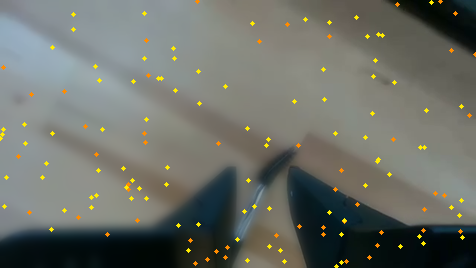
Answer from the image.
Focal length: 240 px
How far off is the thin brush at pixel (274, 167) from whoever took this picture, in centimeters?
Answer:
11.6 cm
